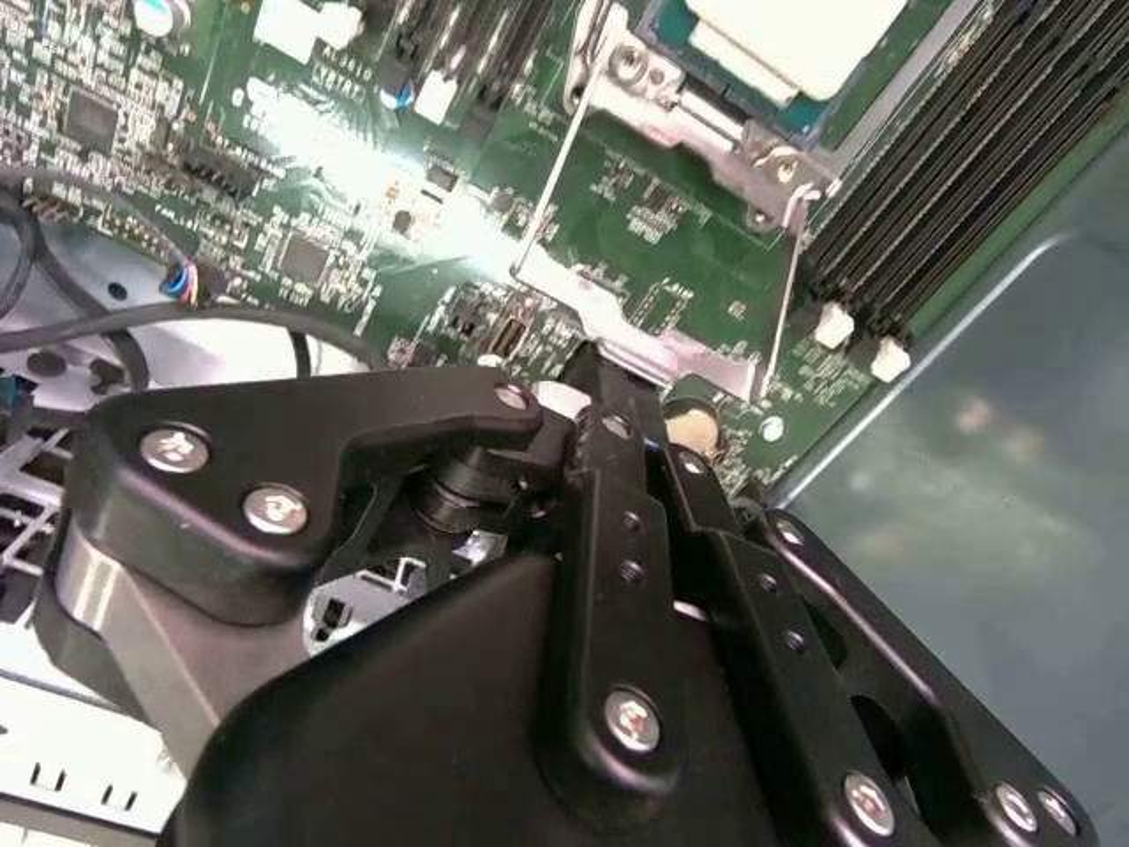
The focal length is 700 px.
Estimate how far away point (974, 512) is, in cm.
21.6
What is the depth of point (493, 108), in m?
0.156
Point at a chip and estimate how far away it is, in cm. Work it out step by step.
Pixel: (304, 263)
Edges: (284, 251), (323, 270)
Size in pixels = √((323 - 284)² + (270 - 251)²) = 43 px
Physical size ≈ 1.2 cm
Depth = focal length × physical size / size in pixels = 700 × 1.2 / 43 = 19.5 cm
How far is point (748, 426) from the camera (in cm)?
22.1
